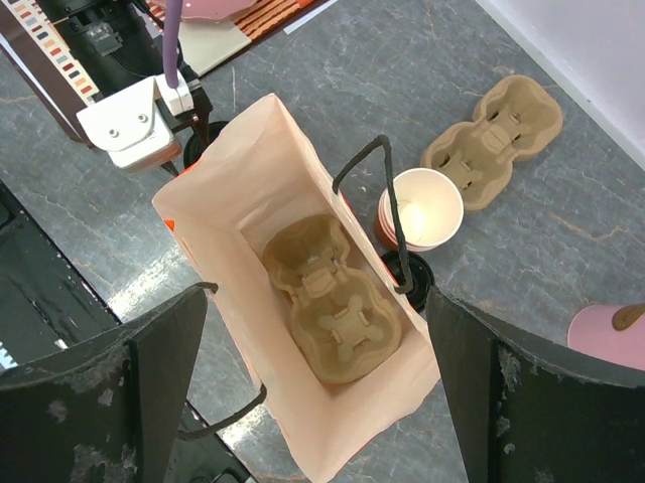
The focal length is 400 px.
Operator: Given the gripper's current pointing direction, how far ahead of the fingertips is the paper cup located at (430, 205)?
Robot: The forward distance from the fingertips along the gripper's axis to the paper cup located at (430, 205) is 26.5 cm.
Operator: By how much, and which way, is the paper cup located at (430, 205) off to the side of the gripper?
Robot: The left/right gap between the gripper fingers and the paper cup located at (430, 205) measures 13.8 cm right.
